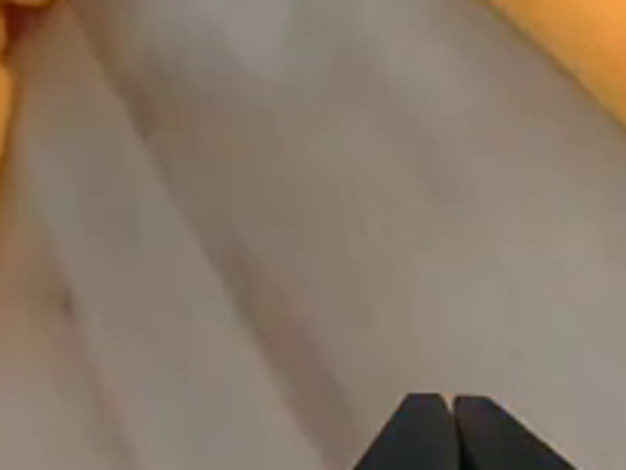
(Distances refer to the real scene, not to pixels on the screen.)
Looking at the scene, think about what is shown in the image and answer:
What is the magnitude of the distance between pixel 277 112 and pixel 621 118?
0.111 meters

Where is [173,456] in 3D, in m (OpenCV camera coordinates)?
(-0.037, 0.059, 0.267)

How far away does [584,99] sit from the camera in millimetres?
247

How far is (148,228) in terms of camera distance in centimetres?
31.3

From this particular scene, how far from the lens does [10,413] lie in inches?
12.18

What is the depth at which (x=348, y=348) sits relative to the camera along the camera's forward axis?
252 mm

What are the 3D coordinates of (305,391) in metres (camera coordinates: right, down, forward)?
(-0.002, 0.040, 0.253)

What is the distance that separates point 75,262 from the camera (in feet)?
1.064

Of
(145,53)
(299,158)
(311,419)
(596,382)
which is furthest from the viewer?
(145,53)

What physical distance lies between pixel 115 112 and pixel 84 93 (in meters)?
0.022

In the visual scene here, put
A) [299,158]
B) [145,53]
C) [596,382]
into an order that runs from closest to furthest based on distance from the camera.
[596,382]
[299,158]
[145,53]

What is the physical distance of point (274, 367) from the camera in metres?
0.262

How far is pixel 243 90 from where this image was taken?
0.319m

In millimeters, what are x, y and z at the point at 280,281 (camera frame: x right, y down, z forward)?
(-8, 13, 274)

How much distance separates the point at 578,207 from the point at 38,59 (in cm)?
23.9

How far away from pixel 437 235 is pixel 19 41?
22.6cm

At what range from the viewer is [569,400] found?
213mm

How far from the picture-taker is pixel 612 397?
0.685 feet

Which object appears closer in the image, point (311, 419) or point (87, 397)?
point (311, 419)

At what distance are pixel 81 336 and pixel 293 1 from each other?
0.413 ft

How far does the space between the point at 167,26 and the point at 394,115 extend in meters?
0.114

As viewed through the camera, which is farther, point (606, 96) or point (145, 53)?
point (145, 53)

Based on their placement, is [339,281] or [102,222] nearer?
[339,281]
